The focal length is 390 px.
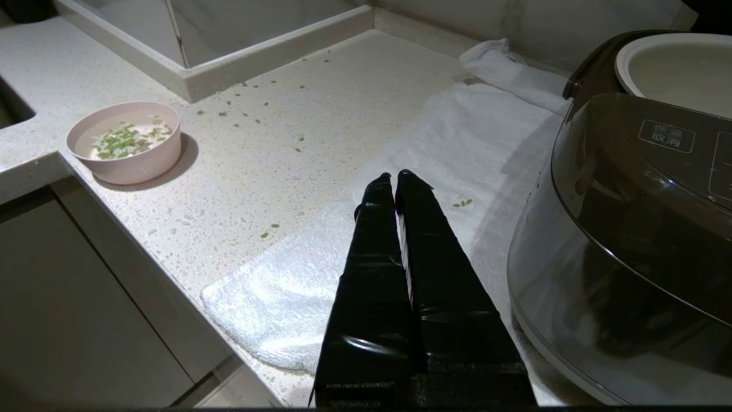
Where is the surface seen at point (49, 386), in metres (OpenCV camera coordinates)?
(-0.537, 0.307, 0.673)

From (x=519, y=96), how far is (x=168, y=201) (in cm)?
48.6

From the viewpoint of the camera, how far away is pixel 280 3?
633mm

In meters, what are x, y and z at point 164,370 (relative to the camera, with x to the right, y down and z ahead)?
(-0.448, 0.366, 0.878)

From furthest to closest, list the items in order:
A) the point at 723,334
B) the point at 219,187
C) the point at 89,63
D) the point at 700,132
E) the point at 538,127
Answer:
the point at 89,63
the point at 538,127
the point at 219,187
the point at 700,132
the point at 723,334

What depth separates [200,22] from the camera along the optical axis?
0.548 meters

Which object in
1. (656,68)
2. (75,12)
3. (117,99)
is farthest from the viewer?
(75,12)

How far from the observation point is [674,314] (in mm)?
185

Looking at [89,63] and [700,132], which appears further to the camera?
[89,63]

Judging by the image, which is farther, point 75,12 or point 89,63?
point 75,12

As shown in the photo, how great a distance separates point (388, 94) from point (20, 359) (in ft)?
2.289

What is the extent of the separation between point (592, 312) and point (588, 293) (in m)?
0.012

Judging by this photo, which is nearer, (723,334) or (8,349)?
(723,334)

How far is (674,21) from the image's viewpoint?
497 millimetres

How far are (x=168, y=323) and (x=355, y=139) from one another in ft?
1.929

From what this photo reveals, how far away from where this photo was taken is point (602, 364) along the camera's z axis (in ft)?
0.771

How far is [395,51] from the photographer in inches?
28.45

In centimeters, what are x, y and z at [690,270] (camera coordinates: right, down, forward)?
(14.3, 2.8, 17.3)

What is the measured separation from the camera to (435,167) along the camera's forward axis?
1.587 ft

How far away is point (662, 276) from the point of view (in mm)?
182

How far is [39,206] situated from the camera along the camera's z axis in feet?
1.718

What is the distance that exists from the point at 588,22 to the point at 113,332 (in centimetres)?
93.9

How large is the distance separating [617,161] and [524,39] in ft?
1.719
